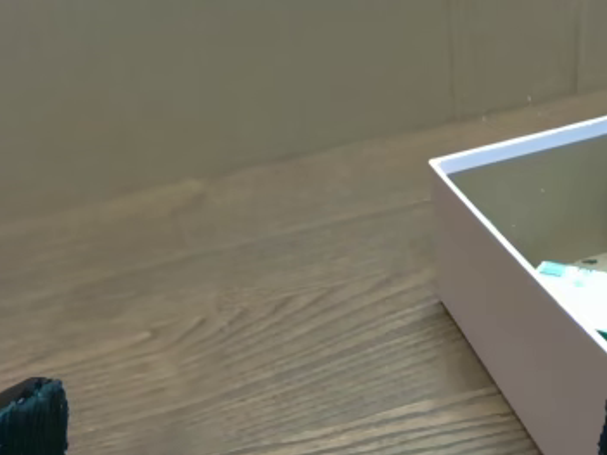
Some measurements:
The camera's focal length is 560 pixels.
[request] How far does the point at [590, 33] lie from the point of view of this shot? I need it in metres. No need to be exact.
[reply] 0.60 m
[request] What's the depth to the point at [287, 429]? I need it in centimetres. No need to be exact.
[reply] 31 cm
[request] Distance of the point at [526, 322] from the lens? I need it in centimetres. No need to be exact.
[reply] 24 cm
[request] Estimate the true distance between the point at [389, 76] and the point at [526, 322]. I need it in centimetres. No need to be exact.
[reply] 41 cm
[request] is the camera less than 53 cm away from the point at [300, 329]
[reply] yes
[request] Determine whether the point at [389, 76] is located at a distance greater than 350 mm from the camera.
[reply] yes
